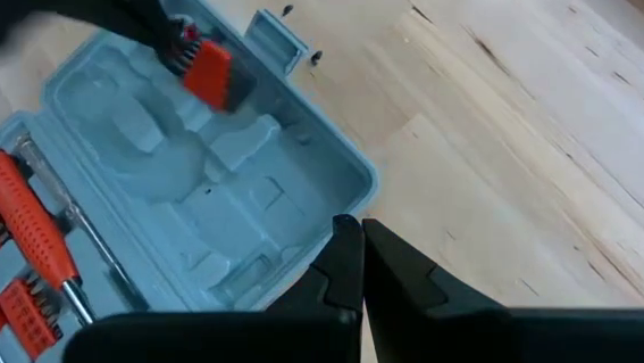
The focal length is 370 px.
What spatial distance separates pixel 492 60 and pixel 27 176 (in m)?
0.30

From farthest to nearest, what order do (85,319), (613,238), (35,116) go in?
(35,116), (85,319), (613,238)

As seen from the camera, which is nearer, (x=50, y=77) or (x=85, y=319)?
(x=85, y=319)

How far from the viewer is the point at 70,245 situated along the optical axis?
222mm

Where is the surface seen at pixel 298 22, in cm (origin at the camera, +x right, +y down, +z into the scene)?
(-1.5, -10.4, 23.9)

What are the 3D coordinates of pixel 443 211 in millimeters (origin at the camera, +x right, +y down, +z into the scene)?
(67, 16, 203)

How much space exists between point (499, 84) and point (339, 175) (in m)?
0.11

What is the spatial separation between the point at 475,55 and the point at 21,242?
11.56 inches

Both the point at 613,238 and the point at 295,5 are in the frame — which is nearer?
the point at 613,238

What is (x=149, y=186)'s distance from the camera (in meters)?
0.23

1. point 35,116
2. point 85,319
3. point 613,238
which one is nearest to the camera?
point 613,238

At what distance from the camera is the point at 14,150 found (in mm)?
241

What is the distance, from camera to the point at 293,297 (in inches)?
2.43

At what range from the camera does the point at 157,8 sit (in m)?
0.17

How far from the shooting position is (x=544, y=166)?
19.6cm

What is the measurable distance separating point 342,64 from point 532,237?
0.480ft

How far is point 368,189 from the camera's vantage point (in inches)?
8.11

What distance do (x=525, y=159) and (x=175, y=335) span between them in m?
0.21

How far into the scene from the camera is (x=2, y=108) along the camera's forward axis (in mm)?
273

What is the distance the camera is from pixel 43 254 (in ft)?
0.72

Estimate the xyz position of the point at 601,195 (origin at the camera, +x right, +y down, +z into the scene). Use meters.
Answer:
(0.147, 0.007, 0.189)

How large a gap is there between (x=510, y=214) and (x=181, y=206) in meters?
0.19
